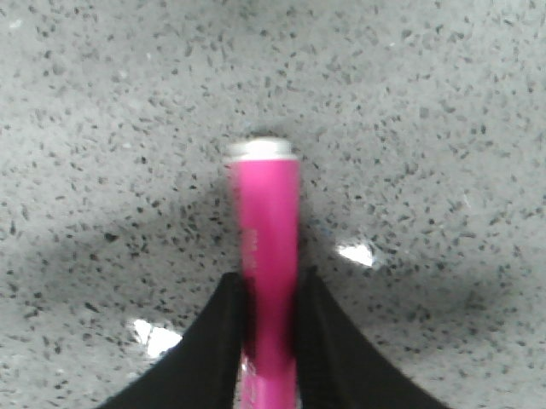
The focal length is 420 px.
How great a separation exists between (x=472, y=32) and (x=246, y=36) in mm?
67

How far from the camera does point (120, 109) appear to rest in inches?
4.89

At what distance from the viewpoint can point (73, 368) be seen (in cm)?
12.8

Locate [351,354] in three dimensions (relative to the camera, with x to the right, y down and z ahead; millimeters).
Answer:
(14, 30, 77)

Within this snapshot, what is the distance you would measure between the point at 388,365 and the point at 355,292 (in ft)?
0.18

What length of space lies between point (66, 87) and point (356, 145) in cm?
8.7

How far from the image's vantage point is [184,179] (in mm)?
126

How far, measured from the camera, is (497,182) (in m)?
0.13

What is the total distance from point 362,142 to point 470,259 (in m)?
0.05

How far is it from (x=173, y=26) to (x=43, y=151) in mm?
53

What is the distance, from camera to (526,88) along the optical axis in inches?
5.00

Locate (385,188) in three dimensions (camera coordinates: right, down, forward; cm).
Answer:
(3.4, 0.0, 12.8)

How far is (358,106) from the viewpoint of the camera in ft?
0.41

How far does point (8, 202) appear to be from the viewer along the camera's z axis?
12.5 centimetres

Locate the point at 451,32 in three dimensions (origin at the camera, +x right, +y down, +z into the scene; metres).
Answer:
(0.053, -0.046, 0.126)

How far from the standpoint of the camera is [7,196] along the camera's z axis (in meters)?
0.12

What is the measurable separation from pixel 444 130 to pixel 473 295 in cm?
5.1

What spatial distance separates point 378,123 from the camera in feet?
0.41
